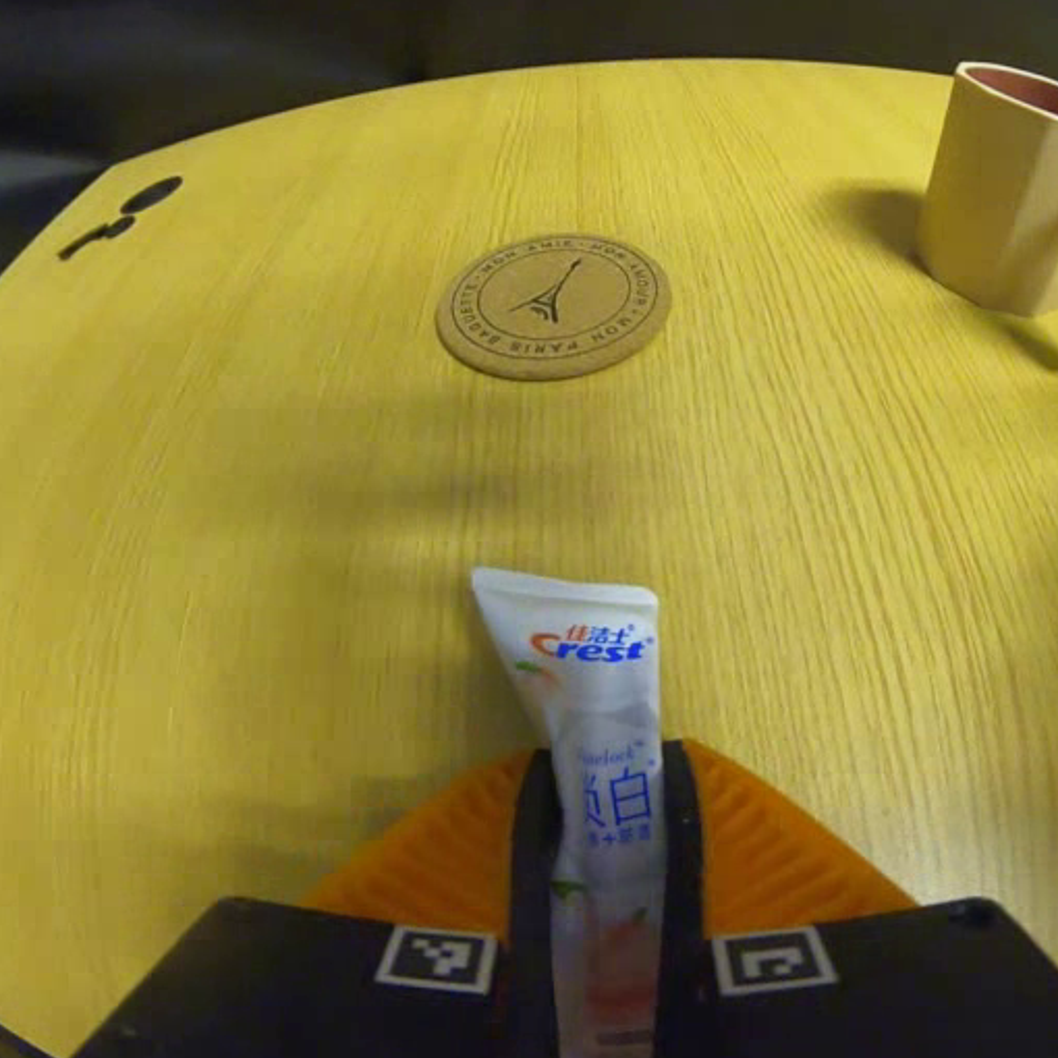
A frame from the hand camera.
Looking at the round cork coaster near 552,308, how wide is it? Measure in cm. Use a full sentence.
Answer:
The real width of the round cork coaster near 552,308 is roughly 9.1 centimeters.
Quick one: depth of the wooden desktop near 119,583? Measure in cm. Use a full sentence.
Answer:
Seen from the camera, the wooden desktop near 119,583 lies at a depth of 18.4 centimeters.
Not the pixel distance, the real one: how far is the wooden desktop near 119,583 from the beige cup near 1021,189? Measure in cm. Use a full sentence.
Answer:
In the real scene, the wooden desktop near 119,583 and the beige cup near 1021,189 are separated by 35.7 centimeters, point to point.
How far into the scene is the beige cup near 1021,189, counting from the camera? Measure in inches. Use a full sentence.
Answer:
Measured from the camera, the beige cup near 1021,189 is 7.2 inches away.
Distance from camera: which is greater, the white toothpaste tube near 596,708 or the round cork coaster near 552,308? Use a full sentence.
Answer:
Between the round cork coaster near 552,308 and the white toothpaste tube near 596,708, the one that lies farther from the camera is the round cork coaster.
